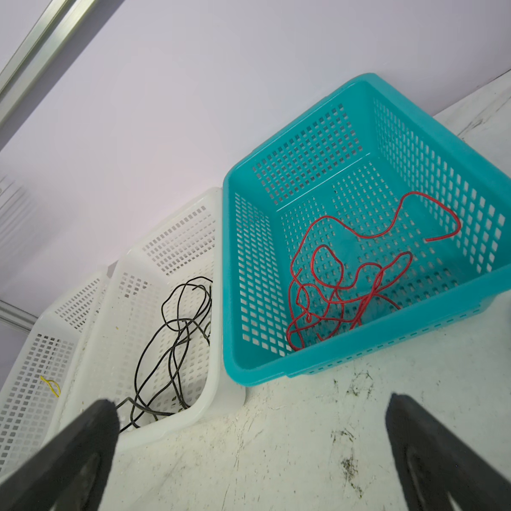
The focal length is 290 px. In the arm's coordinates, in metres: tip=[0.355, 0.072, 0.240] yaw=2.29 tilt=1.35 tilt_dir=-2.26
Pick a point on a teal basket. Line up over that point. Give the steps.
Teal basket: pixel (230, 354)
Spot straight below the gripper: (421, 503)
Error right in the picture ~ -0.101 m
Error up in the picture ~ 0.098 m
Picture right, in the arm's axes = (cos(yaw), sin(yaw)) = (cos(2.29), sin(2.29)) = (-0.659, 0.752)
Picture up, in the arm's axes = (-sin(yaw), cos(yaw)) = (-0.752, -0.659)
Move = error right * picture right + error up * picture up = -0.101 * (-0.659, 0.752) + 0.098 * (-0.752, -0.659) = (-0.007, -0.141) m
Target = tip + move = (0.355, 0.072) + (-0.007, -0.141) = (0.348, -0.069) m
Length of the move = sqrt((-0.007)**2 + (-0.141)**2) = 0.141 m
Lined up before the move (within 0.02 m)? 0.141 >= 0.02, so no
